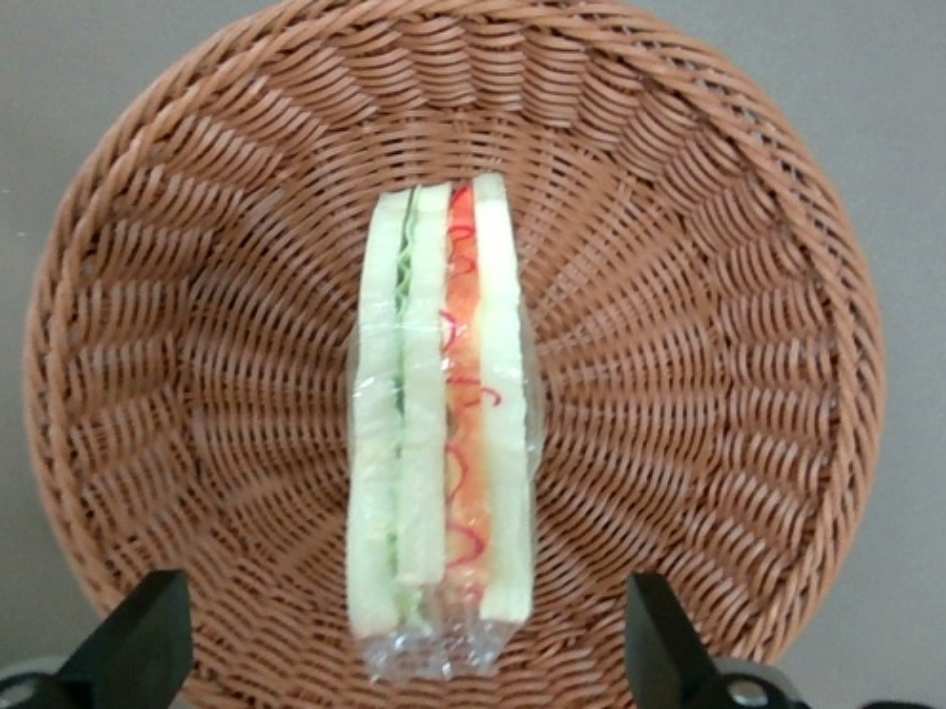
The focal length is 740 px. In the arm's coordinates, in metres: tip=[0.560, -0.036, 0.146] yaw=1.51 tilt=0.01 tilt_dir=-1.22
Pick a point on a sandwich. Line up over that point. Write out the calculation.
Sandwich: pixel (439, 405)
Going straight down, the gripper lands at: (420, 542)
Error right in the image ≈ 0.004 m
Error up in the image ≈ 0.028 m
Image right, in the arm's axes = (cos(yaw), sin(yaw)) = (cos(1.51), sin(1.51)) = (0.061, 0.998)
Image up, in the arm's axes = (-sin(yaw), cos(yaw)) = (-0.998, 0.061)
Move = error right * image right + error up * image up = 0.004 * (0.061, 0.998) + 0.028 * (-0.998, 0.061) = (-0.028, 0.006) m
Goal = tip + move = (0.560, -0.036) + (-0.028, 0.006) = (0.532, -0.030) m
Length of the move = sqrt((-0.028)^2 + 0.006^2) = 0.029 m
Lined up before the move (within 0.02 m)? 0.029 >= 0.02, so no
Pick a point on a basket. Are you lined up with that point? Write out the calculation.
Basket: pixel (721, 357)
Going straight down, the gripper lands at: (420, 542)
Error right in the image ≈ 0.112 m
Error up in the image ≈ 0.025 m
Image right, in the arm's axes = (cos(yaw), sin(yaw)) = (cos(1.51), sin(1.51)) = (0.061, 0.998)
Image up, in the arm's axes = (-sin(yaw), cos(yaw)) = (-0.998, 0.061)
Move = error right * image right + error up * image up = 0.112 * (0.061, 0.998) + 0.025 * (-0.998, 0.061) = (-0.018, 0.113) m
Goal = tip + move = (0.560, -0.036) + (-0.018, 0.113) = (0.542, 0.077) m
Length of the move = sqrt((-0.018)^2 + 0.113^2) = 0.114 m
Lined up (within 0.02 m)? 0.114 >= 0.02, so no
